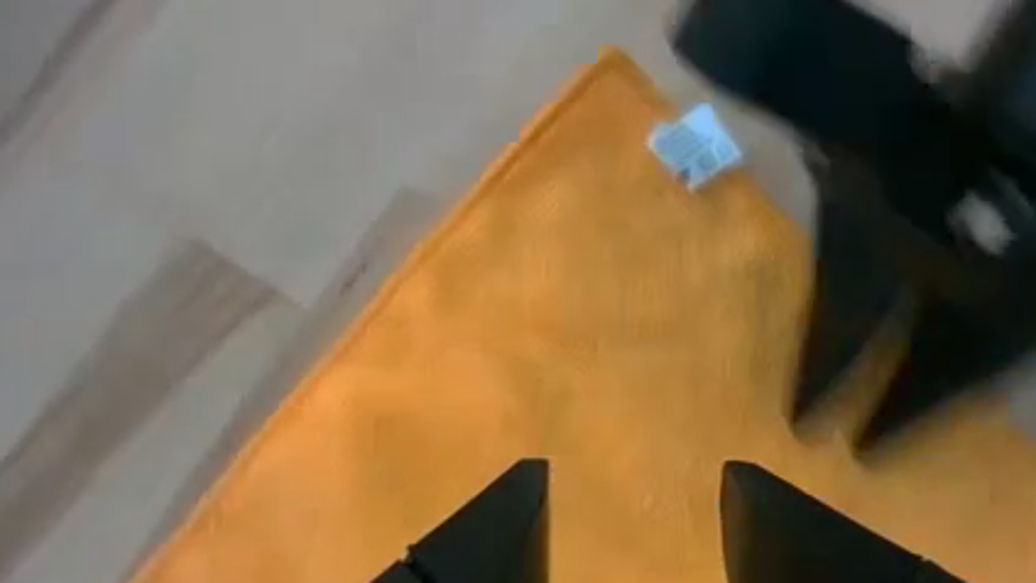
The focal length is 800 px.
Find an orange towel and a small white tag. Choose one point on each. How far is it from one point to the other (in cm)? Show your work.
Orange towel: at (608, 398), depth: about 24.9 cm
Small white tag: at (696, 148), depth: about 26.3 cm
Difference across the image: about 8.8 cm
Depth difference = 26.3 - 24.9 = 1.4 cm
Total distance = sqrt(difference across the image^2 + depth difference^2) = sqrt(8.8^2 + 1.4^2) = 8.9 cm
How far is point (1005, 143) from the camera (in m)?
0.168
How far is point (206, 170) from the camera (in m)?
0.233
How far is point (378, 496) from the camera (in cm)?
23.3
